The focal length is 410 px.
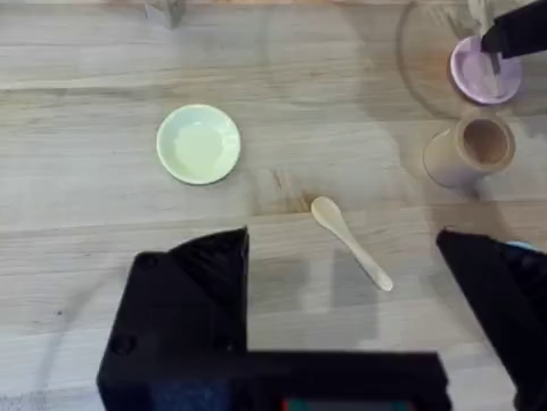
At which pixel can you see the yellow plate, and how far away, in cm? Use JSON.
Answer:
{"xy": [197, 144], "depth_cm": 40.1}

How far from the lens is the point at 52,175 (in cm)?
37.7

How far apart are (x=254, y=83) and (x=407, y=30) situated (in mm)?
185

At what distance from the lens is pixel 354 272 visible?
40.5 cm

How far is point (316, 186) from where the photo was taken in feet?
1.36

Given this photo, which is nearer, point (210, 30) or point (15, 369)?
point (15, 369)

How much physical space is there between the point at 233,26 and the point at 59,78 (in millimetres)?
182

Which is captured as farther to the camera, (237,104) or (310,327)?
(237,104)

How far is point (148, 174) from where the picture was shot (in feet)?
1.29

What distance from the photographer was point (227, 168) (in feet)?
1.30

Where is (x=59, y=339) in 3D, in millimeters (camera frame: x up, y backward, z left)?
(-117, -350, 186)

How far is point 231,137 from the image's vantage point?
0.40 meters

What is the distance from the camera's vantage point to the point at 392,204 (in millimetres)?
425

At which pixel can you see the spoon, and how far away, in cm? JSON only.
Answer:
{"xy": [350, 241], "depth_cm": 40.5}

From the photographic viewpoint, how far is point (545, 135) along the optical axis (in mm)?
470

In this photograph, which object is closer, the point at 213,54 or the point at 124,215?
the point at 124,215

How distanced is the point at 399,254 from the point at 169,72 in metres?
0.29

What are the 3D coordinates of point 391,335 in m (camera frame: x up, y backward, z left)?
(-0.122, -0.398, -0.111)

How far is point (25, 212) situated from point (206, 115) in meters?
0.19
